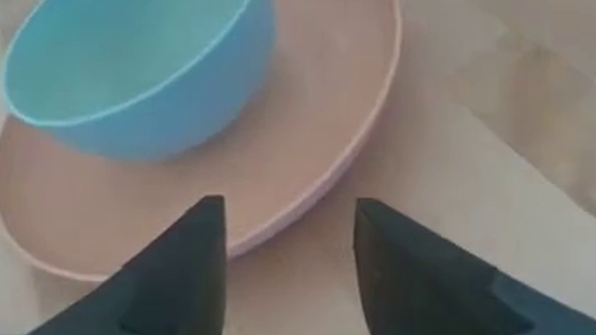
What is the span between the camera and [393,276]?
8.8 centimetres

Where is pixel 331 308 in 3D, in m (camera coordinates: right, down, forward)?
(0.013, 0.057, 0.238)

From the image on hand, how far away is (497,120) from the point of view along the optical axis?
0.261 metres

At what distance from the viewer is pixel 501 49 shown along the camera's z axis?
0.284m

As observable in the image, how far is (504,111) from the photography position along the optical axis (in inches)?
10.36

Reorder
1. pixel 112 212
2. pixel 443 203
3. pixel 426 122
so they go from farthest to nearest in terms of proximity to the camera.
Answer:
pixel 112 212 > pixel 426 122 > pixel 443 203

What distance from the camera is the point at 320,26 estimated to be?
0.335m

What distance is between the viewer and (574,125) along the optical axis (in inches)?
9.70

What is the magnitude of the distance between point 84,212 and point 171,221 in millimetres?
56

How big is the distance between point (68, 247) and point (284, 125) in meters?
0.128

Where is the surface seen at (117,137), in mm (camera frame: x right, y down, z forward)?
(-78, -13, 239)

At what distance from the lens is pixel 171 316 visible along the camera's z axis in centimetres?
6.2

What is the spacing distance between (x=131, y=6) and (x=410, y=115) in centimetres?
17.6

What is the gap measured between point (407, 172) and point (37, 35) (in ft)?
0.707

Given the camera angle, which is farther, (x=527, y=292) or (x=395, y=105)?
(x=395, y=105)

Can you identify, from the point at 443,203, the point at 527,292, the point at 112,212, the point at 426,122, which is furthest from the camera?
the point at 112,212

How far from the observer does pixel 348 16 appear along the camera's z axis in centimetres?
32.3

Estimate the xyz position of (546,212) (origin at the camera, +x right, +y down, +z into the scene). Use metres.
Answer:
(0.096, 0.017, 0.230)

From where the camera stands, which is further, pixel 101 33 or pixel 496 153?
pixel 101 33

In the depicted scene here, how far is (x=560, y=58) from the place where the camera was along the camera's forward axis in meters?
0.269

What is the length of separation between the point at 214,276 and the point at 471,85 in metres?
0.226

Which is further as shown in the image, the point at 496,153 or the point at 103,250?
the point at 103,250
